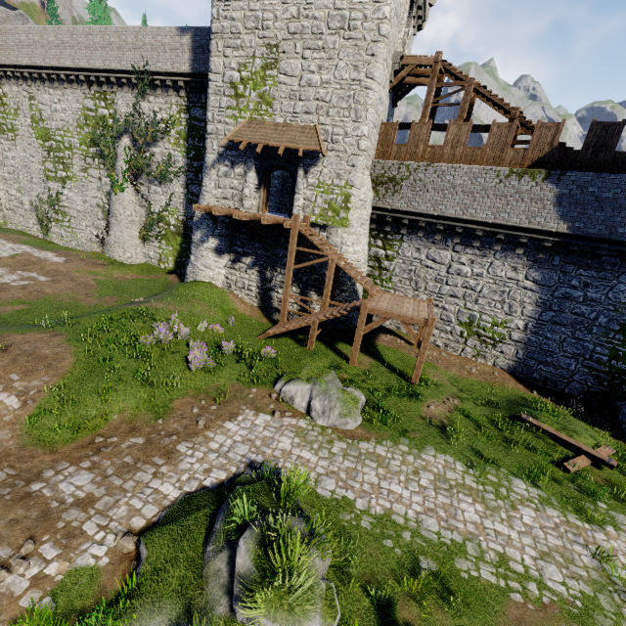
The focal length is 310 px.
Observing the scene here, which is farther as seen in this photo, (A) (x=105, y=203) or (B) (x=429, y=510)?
(A) (x=105, y=203)

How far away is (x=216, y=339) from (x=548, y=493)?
46.5 ft

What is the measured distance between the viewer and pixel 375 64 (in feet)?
50.1

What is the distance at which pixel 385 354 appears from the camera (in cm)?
1634

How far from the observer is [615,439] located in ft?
43.2

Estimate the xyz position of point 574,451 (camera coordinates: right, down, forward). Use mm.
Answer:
(9737, 5151, 11648)

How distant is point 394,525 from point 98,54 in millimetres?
33067

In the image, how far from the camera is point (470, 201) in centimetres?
1611

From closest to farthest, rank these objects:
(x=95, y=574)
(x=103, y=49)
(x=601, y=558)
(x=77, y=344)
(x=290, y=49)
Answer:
(x=95, y=574) < (x=601, y=558) < (x=77, y=344) < (x=290, y=49) < (x=103, y=49)

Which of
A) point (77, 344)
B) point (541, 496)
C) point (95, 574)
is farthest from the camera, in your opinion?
point (77, 344)

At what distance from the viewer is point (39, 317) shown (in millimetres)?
15516

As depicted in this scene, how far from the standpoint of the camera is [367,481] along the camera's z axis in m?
9.07

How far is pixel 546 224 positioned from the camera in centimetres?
1462

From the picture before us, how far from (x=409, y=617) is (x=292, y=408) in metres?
6.71

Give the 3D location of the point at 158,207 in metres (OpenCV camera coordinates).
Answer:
(-12.17, -8.30, 24.72)

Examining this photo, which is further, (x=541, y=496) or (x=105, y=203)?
(x=105, y=203)

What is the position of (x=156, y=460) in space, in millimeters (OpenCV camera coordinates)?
(-4334, 4064, 8641)

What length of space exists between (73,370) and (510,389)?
18981 mm

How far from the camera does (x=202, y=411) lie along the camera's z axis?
1087 centimetres

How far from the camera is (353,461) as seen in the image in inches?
384

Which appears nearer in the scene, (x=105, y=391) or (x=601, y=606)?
(x=601, y=606)

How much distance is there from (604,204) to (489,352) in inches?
329

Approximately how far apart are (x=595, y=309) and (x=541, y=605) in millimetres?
13159
